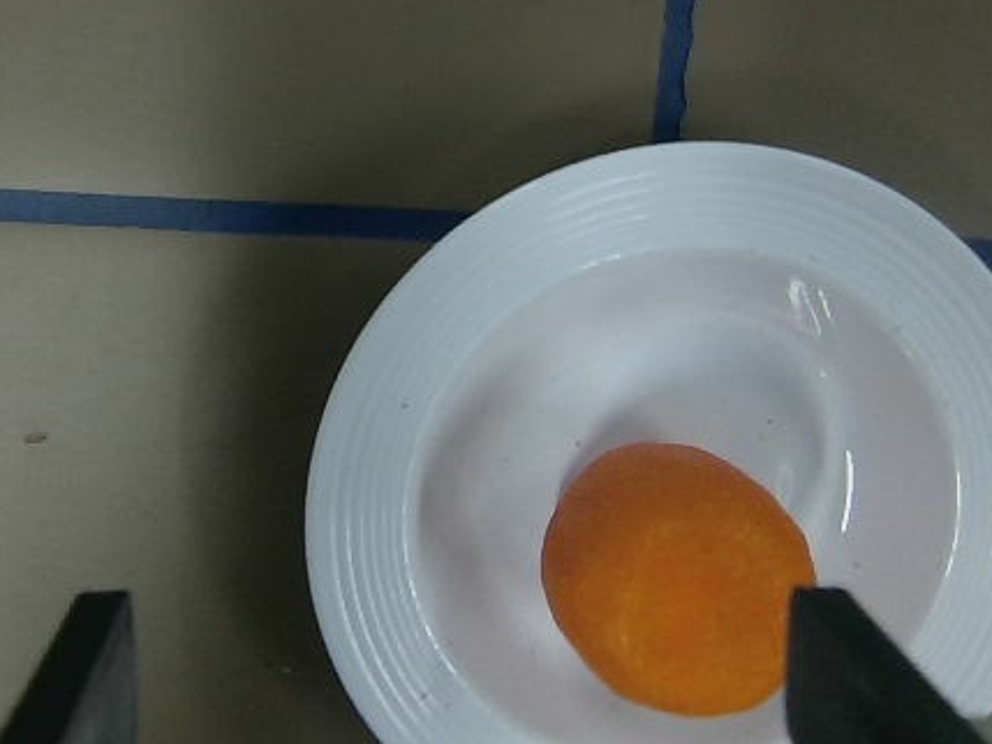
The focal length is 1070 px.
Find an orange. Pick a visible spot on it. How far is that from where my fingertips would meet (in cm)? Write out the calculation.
Where the fingertips would meet: at (450, 617), depth: about 16.0 cm
Orange: at (671, 558), depth: about 27.6 cm
Ahead = object depth - fingertip depth = 27.6 - 16.0 = 11.6 cm
Right of the fingertips: about 6.6 cm
Down from the fingertips: about 2.6 cm
Distance = sqrt(ahead^2 + right^2 + down^2) = sqrt(11.6^2 + 6.6^2 + 2.6^2) = 13.6 cm
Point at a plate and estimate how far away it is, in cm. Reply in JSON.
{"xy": [748, 303], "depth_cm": 31.8}
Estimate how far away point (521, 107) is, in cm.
32.5
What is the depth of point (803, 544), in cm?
28.7
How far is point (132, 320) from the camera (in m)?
0.332
